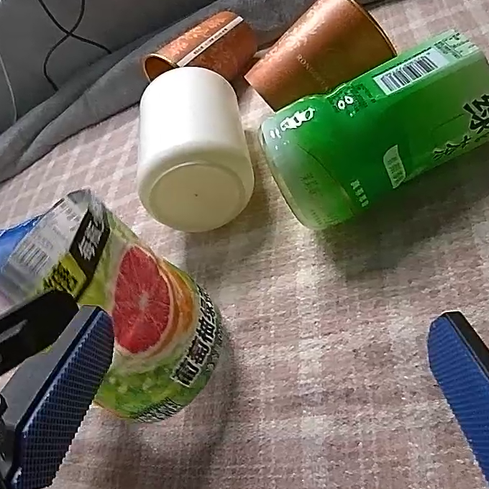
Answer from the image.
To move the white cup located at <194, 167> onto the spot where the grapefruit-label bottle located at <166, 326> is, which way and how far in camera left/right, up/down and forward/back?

4 mm to the left, 71 mm down, 55 mm back

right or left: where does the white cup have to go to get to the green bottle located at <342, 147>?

right

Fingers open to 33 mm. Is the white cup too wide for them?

yes

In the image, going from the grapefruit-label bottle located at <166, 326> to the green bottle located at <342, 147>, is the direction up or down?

up

